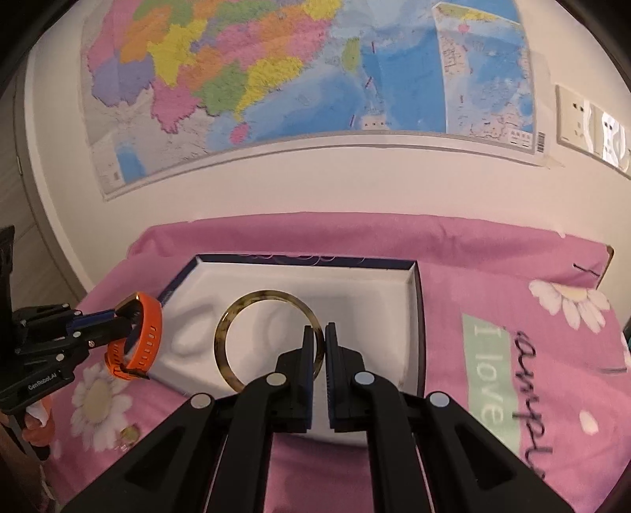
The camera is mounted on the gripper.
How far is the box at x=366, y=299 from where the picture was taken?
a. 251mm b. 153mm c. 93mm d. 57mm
a
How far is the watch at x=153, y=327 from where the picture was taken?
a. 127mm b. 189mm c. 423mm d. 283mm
a
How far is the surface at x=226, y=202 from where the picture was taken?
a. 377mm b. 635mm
a
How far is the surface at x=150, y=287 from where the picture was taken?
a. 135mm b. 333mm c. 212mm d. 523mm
b
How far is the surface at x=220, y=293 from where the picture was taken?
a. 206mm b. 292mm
b
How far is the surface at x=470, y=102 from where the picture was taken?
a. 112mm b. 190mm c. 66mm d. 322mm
b
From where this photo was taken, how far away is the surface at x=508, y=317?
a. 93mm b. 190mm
b
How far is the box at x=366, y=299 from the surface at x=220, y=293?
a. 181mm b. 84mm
a
